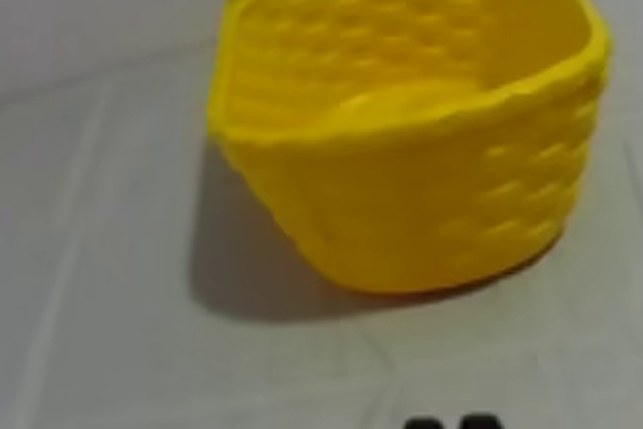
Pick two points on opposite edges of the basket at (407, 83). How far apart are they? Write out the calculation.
True span ≈ 18.1 cm
Edge pixels: (209, 111), (596, 111)
Apparent span = 596 − 209 = 387 px
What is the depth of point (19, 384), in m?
0.408
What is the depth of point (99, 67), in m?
0.674
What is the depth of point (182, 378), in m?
0.394
